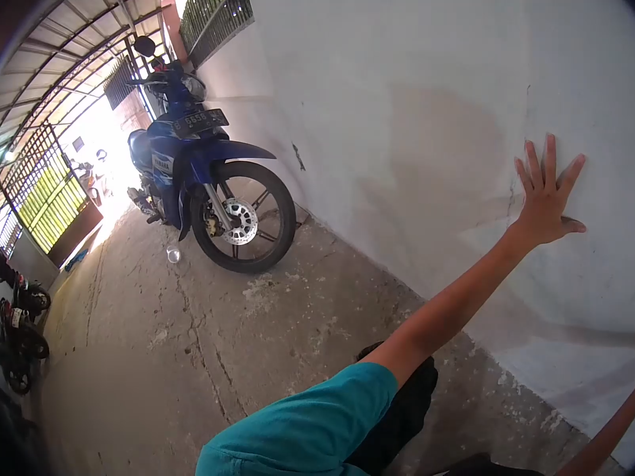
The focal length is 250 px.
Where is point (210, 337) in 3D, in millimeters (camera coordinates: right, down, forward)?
(-501, 457, 984)

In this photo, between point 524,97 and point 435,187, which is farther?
point 435,187

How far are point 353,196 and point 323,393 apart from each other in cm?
70.3

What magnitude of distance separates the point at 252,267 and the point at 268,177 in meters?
0.43

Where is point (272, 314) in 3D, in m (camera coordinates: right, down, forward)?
(-0.193, 0.319, 0.982)

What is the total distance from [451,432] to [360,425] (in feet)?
2.19

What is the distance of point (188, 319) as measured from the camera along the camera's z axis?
3.505 feet

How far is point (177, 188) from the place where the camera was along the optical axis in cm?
102.0

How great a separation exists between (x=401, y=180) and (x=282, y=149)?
0.73 metres

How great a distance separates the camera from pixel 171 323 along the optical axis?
3.502 feet

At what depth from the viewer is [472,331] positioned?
0.67m

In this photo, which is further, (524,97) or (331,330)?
(331,330)

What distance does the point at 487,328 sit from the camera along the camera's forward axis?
59.2 cm

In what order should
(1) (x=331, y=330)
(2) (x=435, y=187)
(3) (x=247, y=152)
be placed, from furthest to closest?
(3) (x=247, y=152)
(1) (x=331, y=330)
(2) (x=435, y=187)

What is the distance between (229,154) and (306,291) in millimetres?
686

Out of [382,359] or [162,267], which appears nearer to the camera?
[382,359]

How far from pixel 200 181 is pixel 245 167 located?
22.2 centimetres

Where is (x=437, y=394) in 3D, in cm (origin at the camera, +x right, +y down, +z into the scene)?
(38.1, 51.2, 60.4)

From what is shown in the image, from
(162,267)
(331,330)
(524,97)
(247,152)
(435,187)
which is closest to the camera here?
(524,97)

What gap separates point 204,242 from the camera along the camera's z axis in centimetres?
115.3

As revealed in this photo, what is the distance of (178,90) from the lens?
0.88 metres

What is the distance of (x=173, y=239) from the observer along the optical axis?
1.63 m

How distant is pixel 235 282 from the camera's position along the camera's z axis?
116.9 cm
